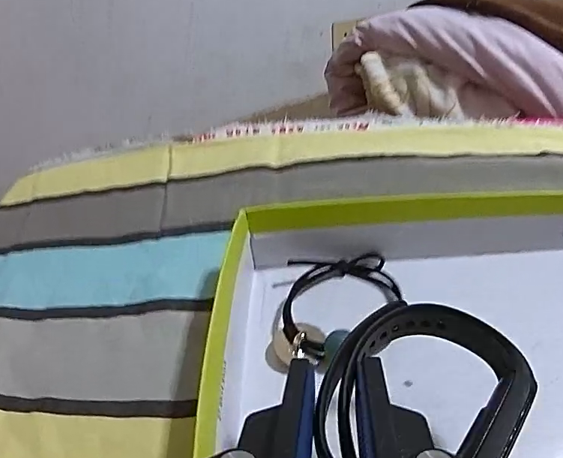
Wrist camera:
Question: Point to the striped cloth, then give the depth in mm. Write "not visible" for anything that's not in the picture.
Answer: (62, 338), 194 millimeters

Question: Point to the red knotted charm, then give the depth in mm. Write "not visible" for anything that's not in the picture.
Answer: not visible

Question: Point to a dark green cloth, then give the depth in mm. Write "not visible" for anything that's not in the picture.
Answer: not visible

Question: Give a pixel on a lime-edged white tray, and its distance along the optical axis in mm. Write "not visible" for anything that's not in the picture.
Answer: (220, 375), 140 millimeters

